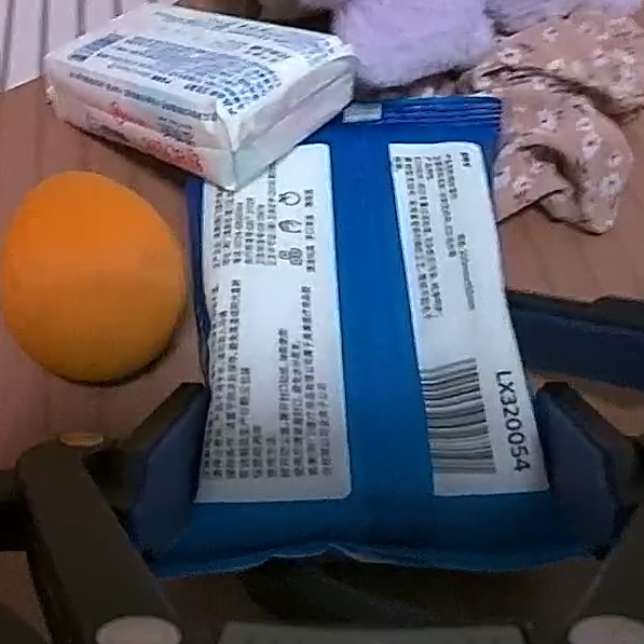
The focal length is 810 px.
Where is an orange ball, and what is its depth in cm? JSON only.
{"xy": [93, 283], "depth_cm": 14.5}
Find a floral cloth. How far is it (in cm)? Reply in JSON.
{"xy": [564, 112], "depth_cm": 20.3}
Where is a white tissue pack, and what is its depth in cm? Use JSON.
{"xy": [196, 86], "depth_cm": 17.7}
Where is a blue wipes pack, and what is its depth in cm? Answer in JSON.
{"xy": [360, 329], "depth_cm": 15.5}
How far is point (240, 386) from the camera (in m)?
0.143
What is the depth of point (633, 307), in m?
0.163
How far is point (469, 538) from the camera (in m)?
0.127
